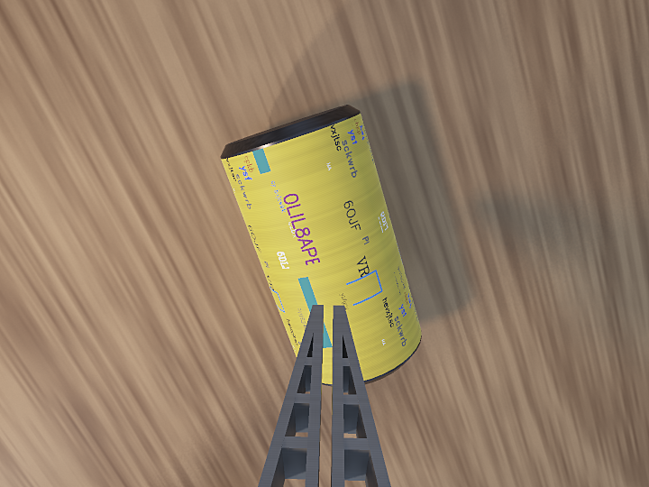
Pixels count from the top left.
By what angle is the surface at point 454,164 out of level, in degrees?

0 degrees.

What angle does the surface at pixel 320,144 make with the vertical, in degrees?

73 degrees.

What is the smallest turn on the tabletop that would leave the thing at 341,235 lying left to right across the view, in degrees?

72 degrees.

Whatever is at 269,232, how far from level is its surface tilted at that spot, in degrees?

40 degrees.

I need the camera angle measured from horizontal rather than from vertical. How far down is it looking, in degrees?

73 degrees.

